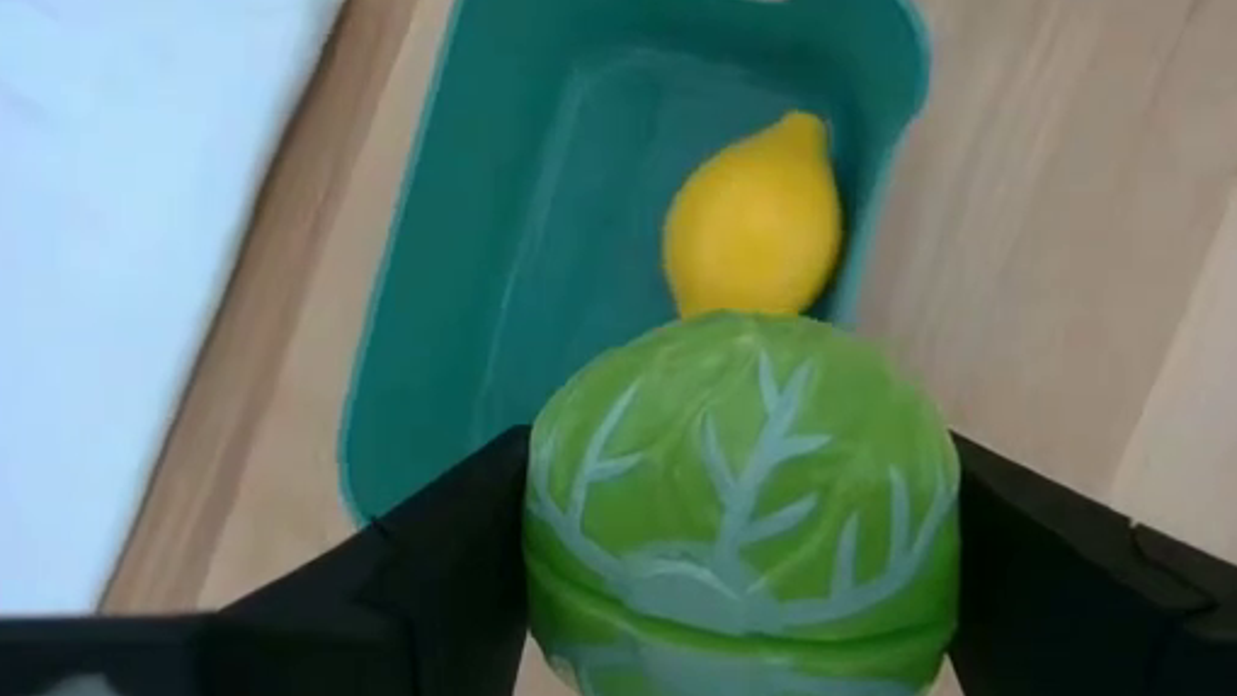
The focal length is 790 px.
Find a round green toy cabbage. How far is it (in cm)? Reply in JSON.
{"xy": [743, 549], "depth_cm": 7.3}
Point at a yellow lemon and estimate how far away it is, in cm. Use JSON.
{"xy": [753, 221], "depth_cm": 18.3}
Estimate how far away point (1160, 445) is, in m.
0.208
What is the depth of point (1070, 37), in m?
0.211
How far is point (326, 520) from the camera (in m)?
0.239
